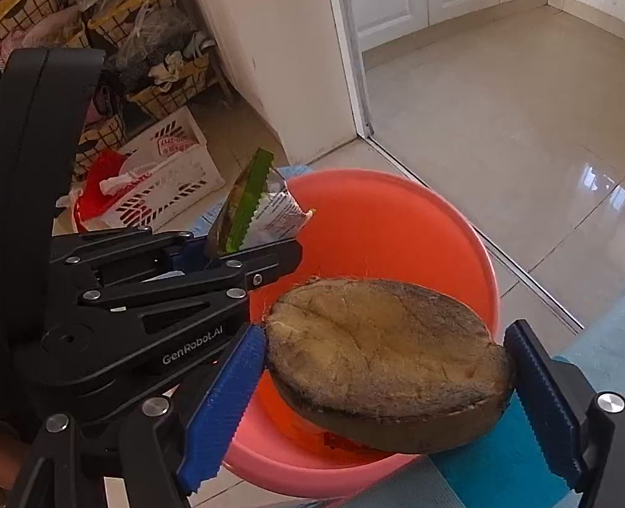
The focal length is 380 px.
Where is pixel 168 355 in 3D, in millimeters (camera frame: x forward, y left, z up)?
(101, 42, -29)

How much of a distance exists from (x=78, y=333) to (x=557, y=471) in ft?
0.413

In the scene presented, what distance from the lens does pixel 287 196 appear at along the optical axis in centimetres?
17.3

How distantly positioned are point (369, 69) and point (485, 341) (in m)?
1.309

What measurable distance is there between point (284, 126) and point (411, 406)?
0.912m

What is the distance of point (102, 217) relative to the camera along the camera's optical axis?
3.010ft

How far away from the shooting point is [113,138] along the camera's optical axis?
3.484ft

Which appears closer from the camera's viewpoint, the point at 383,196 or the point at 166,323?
the point at 166,323

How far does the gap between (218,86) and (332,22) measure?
61.4cm

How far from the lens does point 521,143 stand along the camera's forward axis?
0.895 m

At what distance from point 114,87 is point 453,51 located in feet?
3.892

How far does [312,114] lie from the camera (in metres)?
0.929

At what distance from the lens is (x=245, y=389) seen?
104mm

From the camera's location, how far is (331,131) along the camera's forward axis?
0.992m

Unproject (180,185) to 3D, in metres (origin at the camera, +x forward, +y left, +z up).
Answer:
(1.008, 0.373, 0.181)

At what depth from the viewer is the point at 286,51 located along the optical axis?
77.0 centimetres

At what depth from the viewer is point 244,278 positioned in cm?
15.2

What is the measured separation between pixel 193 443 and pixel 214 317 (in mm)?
48

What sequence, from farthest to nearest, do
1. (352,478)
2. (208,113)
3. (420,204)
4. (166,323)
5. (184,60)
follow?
(208,113) > (184,60) > (420,204) > (352,478) > (166,323)

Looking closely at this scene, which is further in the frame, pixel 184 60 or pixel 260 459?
pixel 184 60

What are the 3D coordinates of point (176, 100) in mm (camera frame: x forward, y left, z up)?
(1130, 466, 486)

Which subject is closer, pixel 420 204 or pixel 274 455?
pixel 274 455

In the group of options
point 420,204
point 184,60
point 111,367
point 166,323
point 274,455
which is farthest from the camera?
point 184,60
